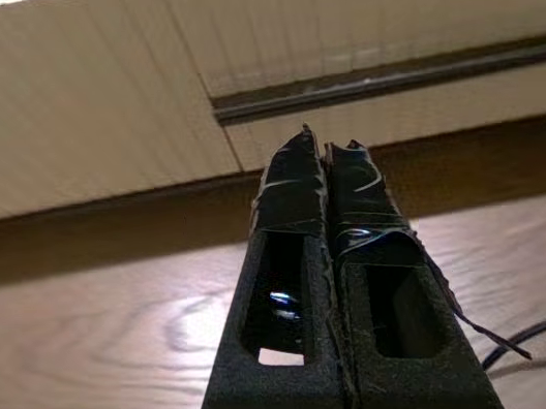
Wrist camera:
Query: From where this photo was taken, how far away is the wood floor at x=5, y=346, in metres? Reply in plain English.
Result: Relative to the camera, the wood floor at x=5, y=346 sits at a depth of 0.736 m.
Query: If I drew a straight line from the surface at x=163, y=370 to the wood floor at x=5, y=346, how long would it be, in metres? Reply in plain English.
Result: Straight-line distance, the surface at x=163, y=370 to the wood floor at x=5, y=346: 0.183 m.
Query: How far from the surface at x=196, y=329 is the surface at x=19, y=229, in metres? Reply in plain English.
Result: Taking depth into account, the surface at x=19, y=229 and the surface at x=196, y=329 are 0.245 m apart.
Query: Depth to the surface at x=196, y=329, please. Measure in metres. Reply in plain English.
Result: Seen from the camera, the surface at x=196, y=329 lies at a depth of 0.719 m.
Query: Tell me the distance from the viewpoint to the surface at x=19, y=229. Measure in metres. Reply in plain English.
Result: The surface at x=19, y=229 appears at a camera distance of 0.775 m.
Query: What distance separates the surface at x=436, y=208 from the camera, in metres? Reply in plain English.
Result: The surface at x=436, y=208 has a depth from the camera of 0.712 m.
